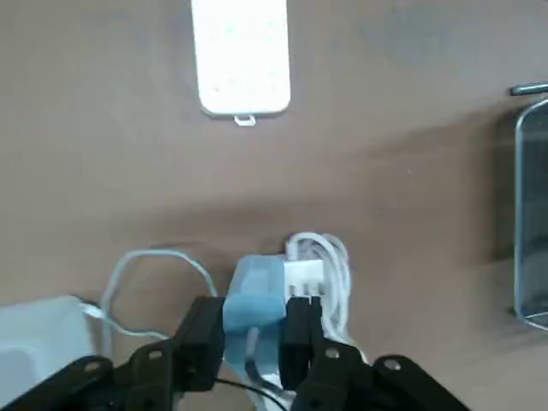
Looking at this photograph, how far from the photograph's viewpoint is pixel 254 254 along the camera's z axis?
0.34 m

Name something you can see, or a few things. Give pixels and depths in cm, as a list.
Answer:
- Apple phone charger [255, 296]: 13.2 cm

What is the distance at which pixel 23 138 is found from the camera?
283mm

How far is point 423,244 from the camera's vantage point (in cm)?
38.5

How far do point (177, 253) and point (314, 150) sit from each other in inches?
6.77

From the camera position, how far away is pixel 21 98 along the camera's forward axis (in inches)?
10.94

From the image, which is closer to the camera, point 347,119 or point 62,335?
point 62,335

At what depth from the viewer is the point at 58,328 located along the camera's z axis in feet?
0.85

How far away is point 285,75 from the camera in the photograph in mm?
298

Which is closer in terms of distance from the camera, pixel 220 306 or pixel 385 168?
pixel 220 306

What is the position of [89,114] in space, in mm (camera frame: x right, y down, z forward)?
(-165, -84, 290)

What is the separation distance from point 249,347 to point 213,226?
8.43 inches

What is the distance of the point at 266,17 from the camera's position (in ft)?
0.94

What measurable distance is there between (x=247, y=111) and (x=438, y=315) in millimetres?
335

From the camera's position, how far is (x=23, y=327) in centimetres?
25.1

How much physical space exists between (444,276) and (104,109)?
1.346ft

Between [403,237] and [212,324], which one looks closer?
[212,324]

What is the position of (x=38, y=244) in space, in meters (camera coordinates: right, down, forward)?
(-0.217, 0.032, 0.300)
